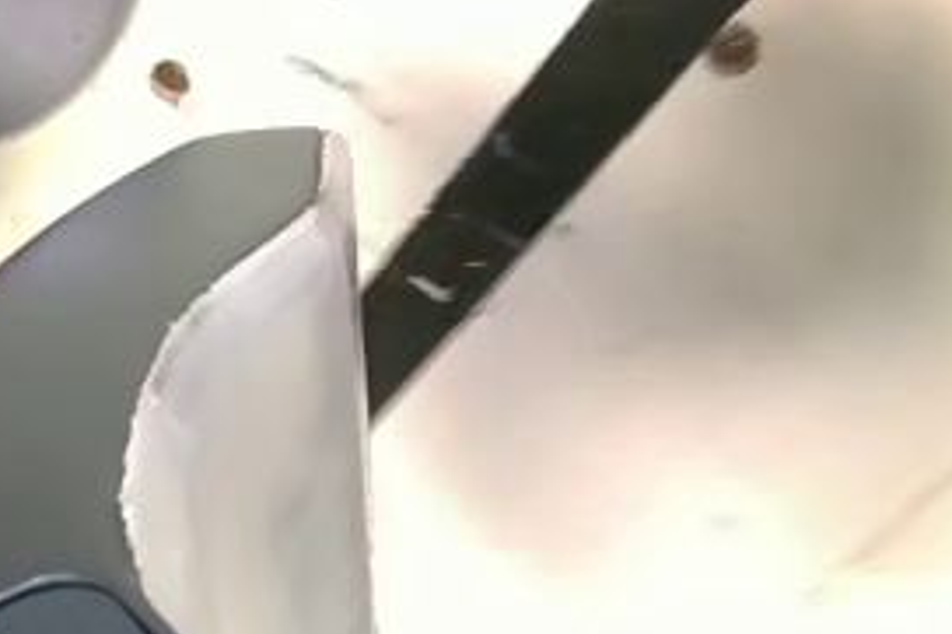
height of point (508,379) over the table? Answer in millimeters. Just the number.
0
